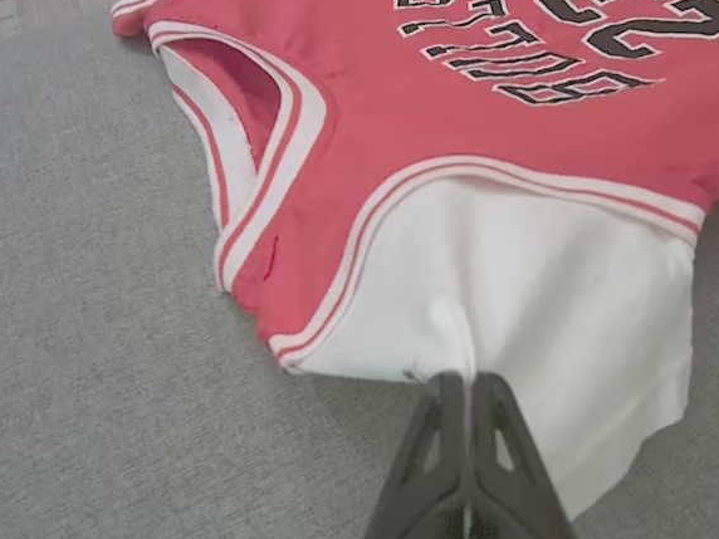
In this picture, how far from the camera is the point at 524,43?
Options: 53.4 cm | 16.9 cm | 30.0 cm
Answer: 30.0 cm
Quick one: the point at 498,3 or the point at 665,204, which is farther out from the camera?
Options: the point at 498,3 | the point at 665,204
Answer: the point at 498,3
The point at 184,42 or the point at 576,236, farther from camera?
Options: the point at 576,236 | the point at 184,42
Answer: the point at 184,42
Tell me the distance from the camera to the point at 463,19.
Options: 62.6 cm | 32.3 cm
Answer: 32.3 cm
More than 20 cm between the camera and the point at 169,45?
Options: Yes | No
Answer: Yes
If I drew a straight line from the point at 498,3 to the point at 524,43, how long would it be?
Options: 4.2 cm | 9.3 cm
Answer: 4.2 cm
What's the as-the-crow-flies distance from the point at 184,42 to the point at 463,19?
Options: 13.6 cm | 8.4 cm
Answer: 13.6 cm
